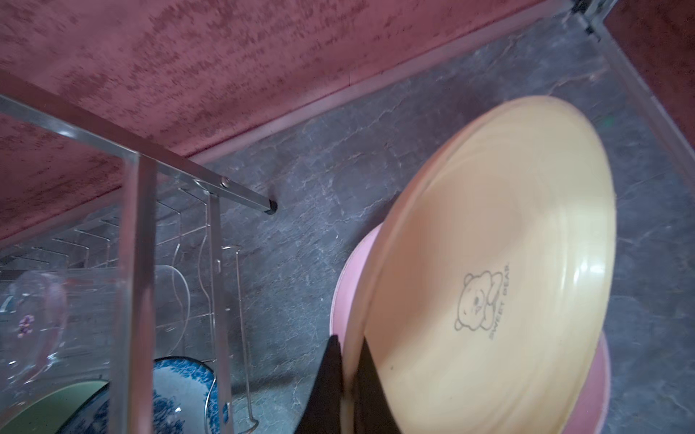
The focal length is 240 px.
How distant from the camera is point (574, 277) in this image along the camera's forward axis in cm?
15.2

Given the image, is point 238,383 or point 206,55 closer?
point 206,55

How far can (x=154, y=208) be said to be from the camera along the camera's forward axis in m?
0.14

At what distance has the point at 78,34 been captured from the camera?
19.2cm

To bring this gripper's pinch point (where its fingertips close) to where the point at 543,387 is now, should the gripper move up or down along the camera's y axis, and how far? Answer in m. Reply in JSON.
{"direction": "down", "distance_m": 0.051}

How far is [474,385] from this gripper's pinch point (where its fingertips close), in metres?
0.10

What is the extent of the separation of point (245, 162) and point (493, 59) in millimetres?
305

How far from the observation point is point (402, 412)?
11.2cm

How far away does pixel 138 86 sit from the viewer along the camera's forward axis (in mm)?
244

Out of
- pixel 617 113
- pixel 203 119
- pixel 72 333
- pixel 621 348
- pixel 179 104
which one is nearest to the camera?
pixel 72 333

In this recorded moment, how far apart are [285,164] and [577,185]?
10.34 inches

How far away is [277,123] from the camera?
1.032 feet

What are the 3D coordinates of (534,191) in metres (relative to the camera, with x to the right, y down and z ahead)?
(0.103, -0.010, 0.132)

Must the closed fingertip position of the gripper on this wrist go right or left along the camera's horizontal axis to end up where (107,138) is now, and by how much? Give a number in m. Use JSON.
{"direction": "left", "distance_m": 0.127}

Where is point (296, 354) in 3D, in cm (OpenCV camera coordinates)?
(-4.8, 13.7, 24.8)

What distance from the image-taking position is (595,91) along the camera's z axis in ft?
0.75

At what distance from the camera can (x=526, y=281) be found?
146 millimetres

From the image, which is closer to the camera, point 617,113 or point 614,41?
point 617,113

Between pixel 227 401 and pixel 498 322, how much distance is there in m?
0.19

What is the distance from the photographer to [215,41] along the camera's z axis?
224 millimetres

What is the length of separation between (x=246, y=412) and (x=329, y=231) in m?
0.19

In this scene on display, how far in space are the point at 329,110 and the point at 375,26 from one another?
0.09m

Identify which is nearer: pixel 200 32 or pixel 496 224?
pixel 496 224

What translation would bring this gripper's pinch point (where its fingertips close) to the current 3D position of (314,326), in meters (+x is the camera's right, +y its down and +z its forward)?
(-0.028, 0.059, 0.155)

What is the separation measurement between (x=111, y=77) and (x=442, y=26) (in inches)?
13.45

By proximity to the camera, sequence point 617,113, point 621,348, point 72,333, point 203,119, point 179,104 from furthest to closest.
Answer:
point 203,119, point 179,104, point 617,113, point 621,348, point 72,333

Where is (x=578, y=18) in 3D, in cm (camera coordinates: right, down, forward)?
(24.2, -18.5, 25.0)
